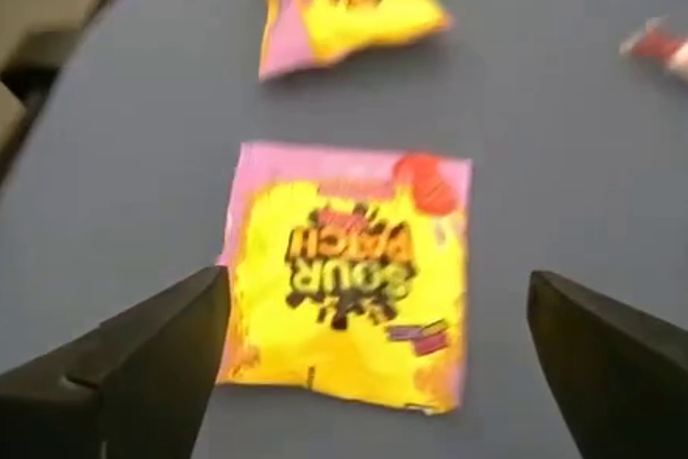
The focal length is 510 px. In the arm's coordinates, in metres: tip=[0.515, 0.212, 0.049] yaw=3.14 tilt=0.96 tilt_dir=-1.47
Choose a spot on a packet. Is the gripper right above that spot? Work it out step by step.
Packet: at (342, 258)
Going straight down, the gripper lands at: (394, 341)
Gap right in the image ≈ -0.014 m
Gap up in the image ≈ 0.024 m
Image right, in the arm's axes = (cos(yaw), sin(yaw)) = (cos(3.14), sin(3.14)) = (-1.000, 0.002)
Image up, in the arm's axes = (-sin(yaw), cos(yaw)) = (-0.002, -1.000)
Move = gap right × image right + gap up × image up = -0.014 × (-1.000, 0.002) + 0.024 × (-0.002, -1.000) = (0.014, -0.024) m
Goal = tip + move = (0.515, 0.212) + (0.014, -0.024) = (0.529, 0.188) m
Length of the move = √(0.014² + (-0.024)²) = 0.028 m
Lined up (within 0.02 m)? 0.028 ≥ 0.02, so no
